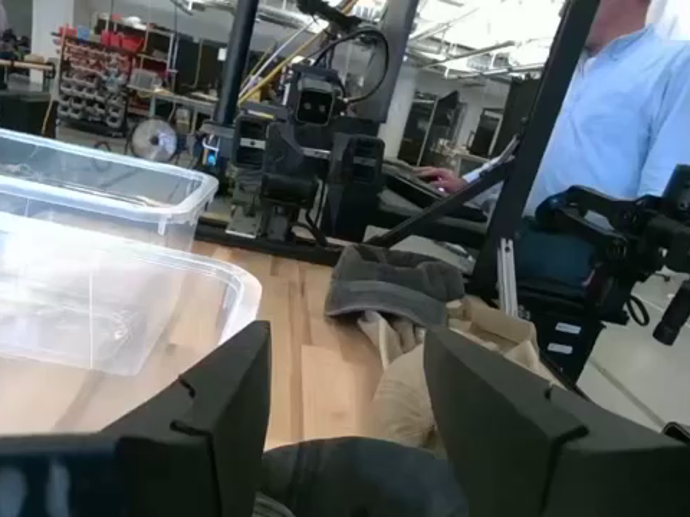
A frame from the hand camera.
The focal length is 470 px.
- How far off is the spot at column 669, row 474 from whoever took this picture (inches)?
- It's roughly 1.8 inches from the lens.
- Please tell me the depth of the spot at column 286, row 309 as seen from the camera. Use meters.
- Around 0.503 meters.
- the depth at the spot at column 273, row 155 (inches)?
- That's 26.6 inches.
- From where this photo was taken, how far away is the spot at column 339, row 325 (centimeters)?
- Close to 50.3 centimeters.
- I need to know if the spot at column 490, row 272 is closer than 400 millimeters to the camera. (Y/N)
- N
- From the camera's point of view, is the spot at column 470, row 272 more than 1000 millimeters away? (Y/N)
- N
